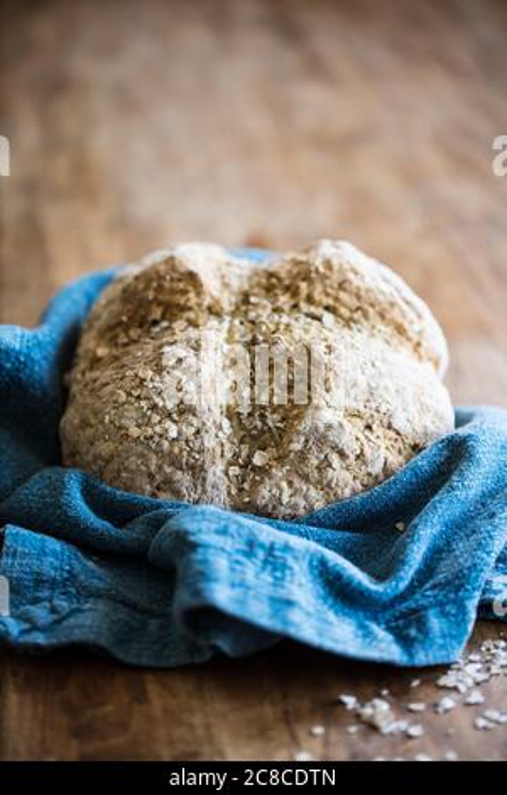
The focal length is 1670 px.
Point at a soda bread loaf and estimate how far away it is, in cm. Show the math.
Pixel: (247, 386)
Opposite edges: (71, 389), (443, 366)
Size in the image = √((443 − 71)² + (389 − 366)²) = 373 px
True size ≈ 19.0 cm
Depth = focal length × true size / size in the image = 1670 × 19.0 / 373 = 85.1 cm
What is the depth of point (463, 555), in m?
0.79
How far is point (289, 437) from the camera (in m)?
0.83
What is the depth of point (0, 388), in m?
0.89
